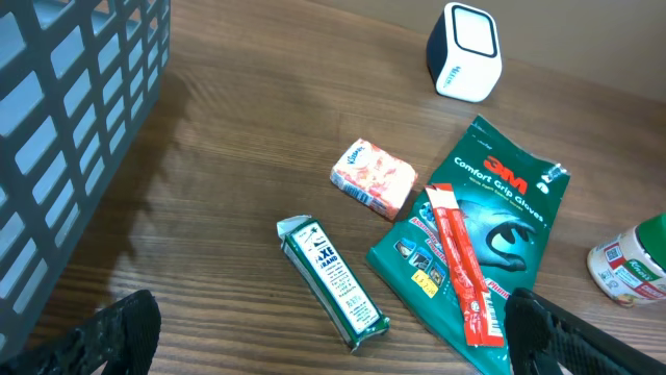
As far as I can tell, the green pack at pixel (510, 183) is 384 mm from the camera.
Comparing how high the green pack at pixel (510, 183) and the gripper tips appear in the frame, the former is higher.
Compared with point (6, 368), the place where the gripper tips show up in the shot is higher.
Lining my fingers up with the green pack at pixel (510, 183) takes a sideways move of 202 mm to the right.
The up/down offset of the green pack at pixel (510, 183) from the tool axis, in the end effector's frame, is 92 mm down.
